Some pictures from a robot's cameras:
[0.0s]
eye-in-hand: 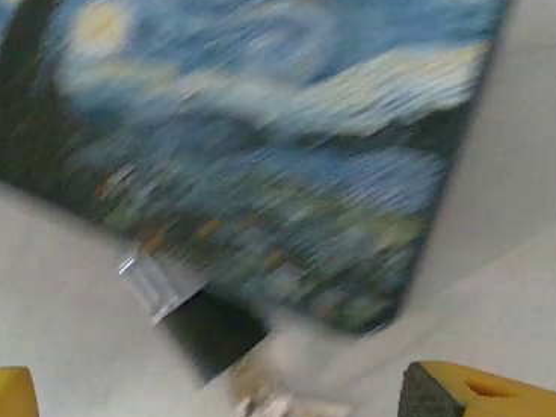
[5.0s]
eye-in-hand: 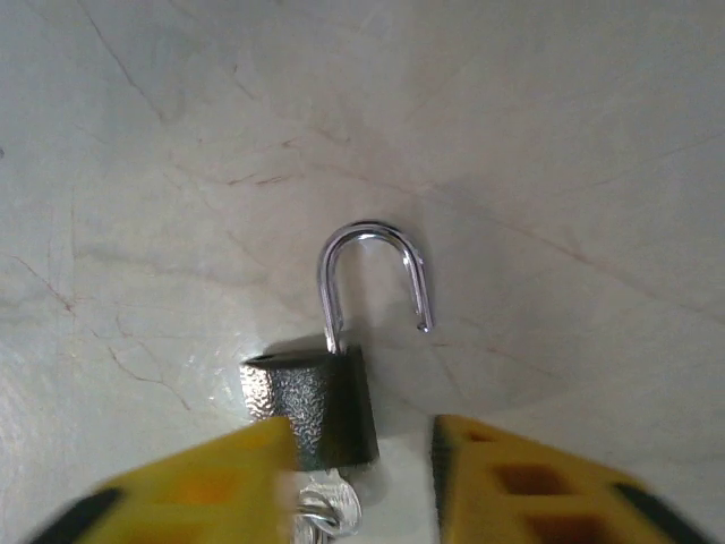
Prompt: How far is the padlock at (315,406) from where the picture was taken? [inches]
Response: About 4.2 inches

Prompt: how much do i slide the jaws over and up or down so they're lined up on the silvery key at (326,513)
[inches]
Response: 0.4 inches to the left, 1.7 inches down

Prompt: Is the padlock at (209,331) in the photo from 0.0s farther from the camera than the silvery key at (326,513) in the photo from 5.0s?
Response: Yep

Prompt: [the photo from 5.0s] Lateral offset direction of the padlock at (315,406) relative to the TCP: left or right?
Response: Left

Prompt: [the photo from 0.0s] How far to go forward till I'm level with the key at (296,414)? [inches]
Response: About 3.4 inches

